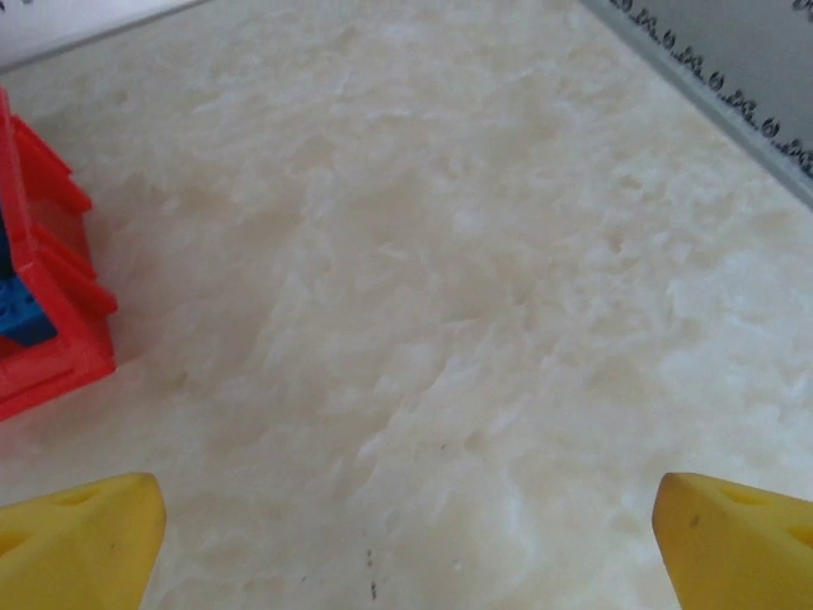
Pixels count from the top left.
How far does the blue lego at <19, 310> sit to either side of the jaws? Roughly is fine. The left-right offset of the blue lego at <19, 310> with respect to the end effector is 207 millimetres to the left.
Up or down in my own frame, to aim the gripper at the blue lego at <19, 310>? In gripper coordinates, pointing straight at the blue lego at <19, 310> requires the gripper to move down.
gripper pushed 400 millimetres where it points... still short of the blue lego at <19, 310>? No.
